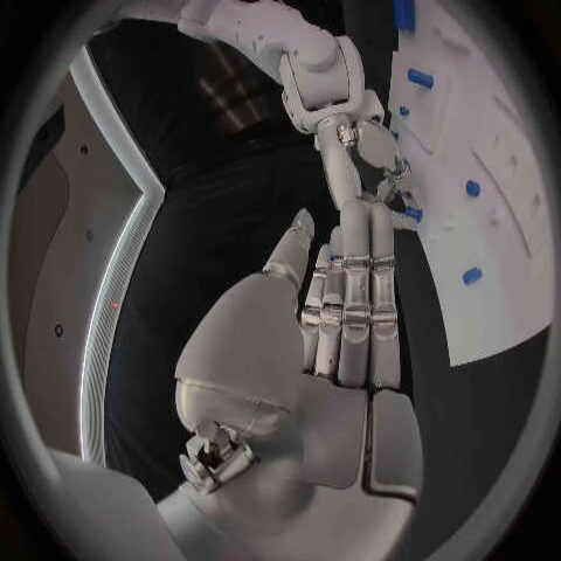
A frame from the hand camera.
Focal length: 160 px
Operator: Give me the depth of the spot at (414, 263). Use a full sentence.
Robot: In camera coordinates, the spot at (414, 263) has a depth of 25.9 centimeters.
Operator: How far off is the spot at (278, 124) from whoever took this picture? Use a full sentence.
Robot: The spot at (278, 124) is at a depth of 109.0 centimeters.
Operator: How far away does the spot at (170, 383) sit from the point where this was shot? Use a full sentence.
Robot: Measured from the camera, the spot at (170, 383) is 60.8 centimeters away.
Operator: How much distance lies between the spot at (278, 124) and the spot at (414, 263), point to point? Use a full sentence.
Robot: Measured in 3D, the distance from the spot at (278, 124) to the spot at (414, 263) is 135.0 centimeters.
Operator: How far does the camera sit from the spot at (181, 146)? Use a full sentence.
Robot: Looking through the camera, the spot at (181, 146) is about 108.5 centimeters away.
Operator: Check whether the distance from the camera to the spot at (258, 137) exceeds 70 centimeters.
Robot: yes
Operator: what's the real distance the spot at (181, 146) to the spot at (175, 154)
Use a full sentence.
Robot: From the spot at (181, 146) to the spot at (175, 154) it is 9.6 centimeters.
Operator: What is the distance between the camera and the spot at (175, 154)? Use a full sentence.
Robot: Relative to the camera, the spot at (175, 154) sits at a depth of 112.1 centimeters.
